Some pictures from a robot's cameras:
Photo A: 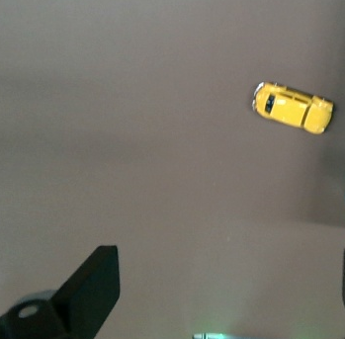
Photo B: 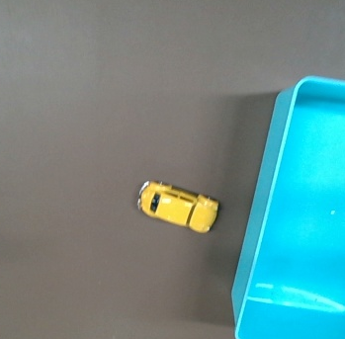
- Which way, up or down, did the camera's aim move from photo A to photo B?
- up
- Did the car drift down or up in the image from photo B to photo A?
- up
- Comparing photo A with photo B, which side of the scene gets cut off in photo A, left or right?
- right
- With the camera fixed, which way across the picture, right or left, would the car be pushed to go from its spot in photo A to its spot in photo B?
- left
